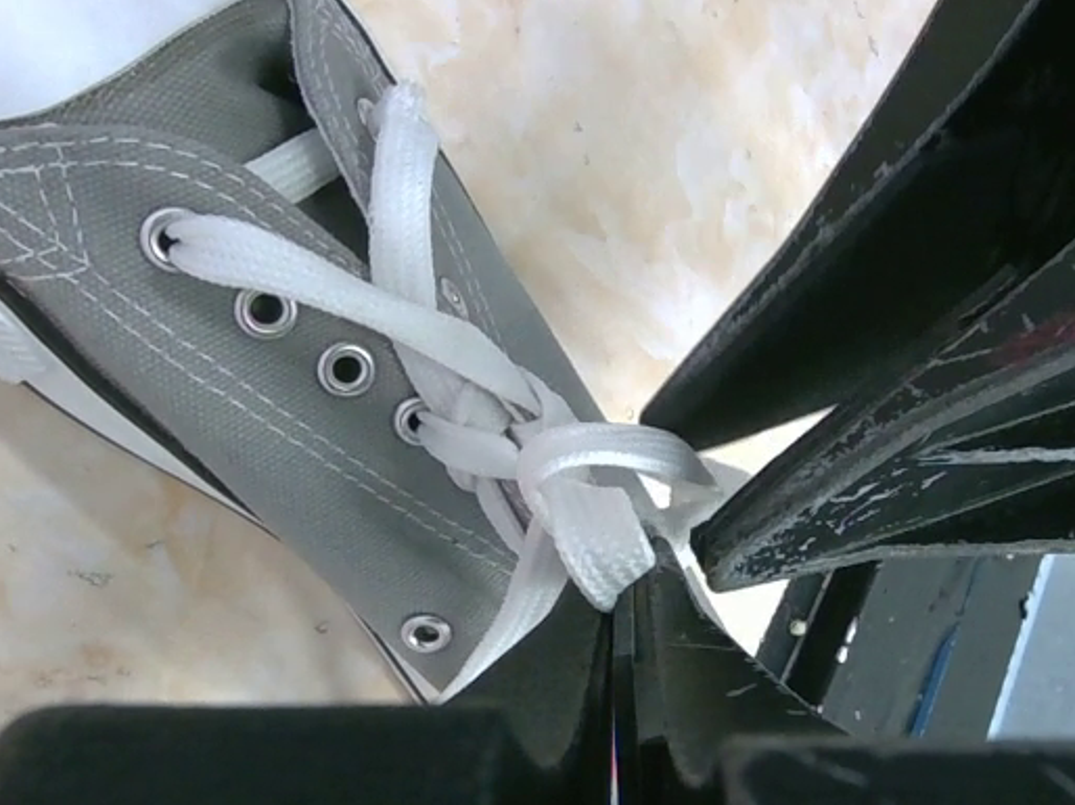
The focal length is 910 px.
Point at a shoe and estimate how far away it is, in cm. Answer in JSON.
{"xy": [113, 139], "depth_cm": 12.3}
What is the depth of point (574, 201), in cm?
24.2
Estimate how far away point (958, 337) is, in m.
0.117
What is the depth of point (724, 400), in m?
0.150
